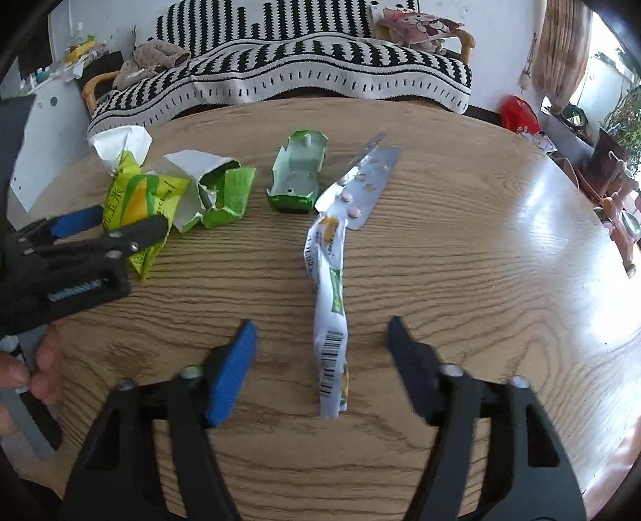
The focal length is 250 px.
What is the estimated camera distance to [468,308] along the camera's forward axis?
0.129m

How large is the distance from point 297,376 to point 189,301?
80 mm

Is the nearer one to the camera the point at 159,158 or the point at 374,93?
the point at 159,158

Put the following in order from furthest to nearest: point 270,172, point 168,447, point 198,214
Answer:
point 270,172
point 198,214
point 168,447

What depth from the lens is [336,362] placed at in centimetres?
10.1

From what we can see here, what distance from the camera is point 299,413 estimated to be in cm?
10.1

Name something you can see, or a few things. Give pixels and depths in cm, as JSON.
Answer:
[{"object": "green carton", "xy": [299, 172], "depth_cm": 16.4}, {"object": "foil blister pack", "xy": [369, 180], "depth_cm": 19.2}, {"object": "twisted white wrapper", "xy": [331, 305], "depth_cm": 11.5}]

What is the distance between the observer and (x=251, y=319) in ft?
0.423

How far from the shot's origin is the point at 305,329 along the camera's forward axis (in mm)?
126

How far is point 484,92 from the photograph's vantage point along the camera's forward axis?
3.991 ft

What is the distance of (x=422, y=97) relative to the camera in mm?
697

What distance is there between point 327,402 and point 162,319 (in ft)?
0.363

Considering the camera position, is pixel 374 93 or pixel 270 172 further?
pixel 374 93

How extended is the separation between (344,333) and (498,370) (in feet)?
0.321

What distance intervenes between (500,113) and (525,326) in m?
2.214

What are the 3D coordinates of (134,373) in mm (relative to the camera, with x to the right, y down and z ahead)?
(-114, 67, 105)

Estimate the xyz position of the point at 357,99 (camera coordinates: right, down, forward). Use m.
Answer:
(0.054, -0.248, 0.310)

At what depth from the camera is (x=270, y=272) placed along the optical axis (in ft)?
0.479
